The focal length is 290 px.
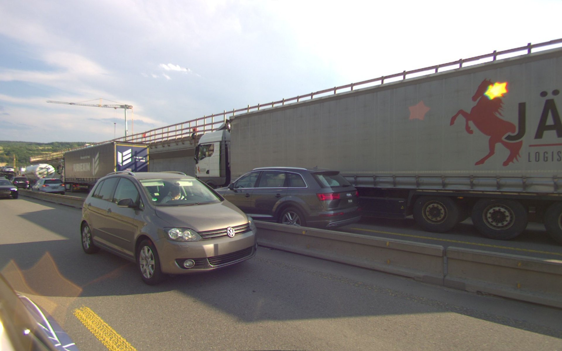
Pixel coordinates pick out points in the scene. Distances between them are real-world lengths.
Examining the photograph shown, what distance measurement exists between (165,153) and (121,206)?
86.4ft

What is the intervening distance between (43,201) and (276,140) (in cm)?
1787

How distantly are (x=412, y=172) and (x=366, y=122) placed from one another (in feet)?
6.18

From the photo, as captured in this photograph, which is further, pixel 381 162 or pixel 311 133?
pixel 311 133

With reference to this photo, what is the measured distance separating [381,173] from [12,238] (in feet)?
31.8

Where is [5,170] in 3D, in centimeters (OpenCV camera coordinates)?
(-6143, -96, 6618)

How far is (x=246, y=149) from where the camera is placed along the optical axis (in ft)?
39.2

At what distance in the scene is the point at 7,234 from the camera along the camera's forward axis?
7.76 meters

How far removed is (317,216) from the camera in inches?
250

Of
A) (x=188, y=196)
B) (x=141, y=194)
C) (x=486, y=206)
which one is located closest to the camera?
(x=188, y=196)

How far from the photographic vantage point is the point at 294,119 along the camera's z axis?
33.7 ft

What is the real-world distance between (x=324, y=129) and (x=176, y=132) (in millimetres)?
21711

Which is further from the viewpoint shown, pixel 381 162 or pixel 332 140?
pixel 332 140

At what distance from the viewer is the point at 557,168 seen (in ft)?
19.5

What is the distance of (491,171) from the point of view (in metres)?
6.65

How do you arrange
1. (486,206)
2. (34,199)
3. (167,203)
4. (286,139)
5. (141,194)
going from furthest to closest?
1. (34,199)
2. (286,139)
3. (486,206)
4. (141,194)
5. (167,203)

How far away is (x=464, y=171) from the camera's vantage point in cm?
700

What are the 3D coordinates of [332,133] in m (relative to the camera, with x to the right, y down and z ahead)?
(1.78, -1.26, 9.29)

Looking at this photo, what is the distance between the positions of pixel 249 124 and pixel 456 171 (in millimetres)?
7484

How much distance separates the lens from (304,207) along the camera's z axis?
21.7 feet

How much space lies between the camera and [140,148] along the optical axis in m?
22.4

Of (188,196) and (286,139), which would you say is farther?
(286,139)

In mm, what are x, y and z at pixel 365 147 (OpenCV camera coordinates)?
(2600, -761, 8579)
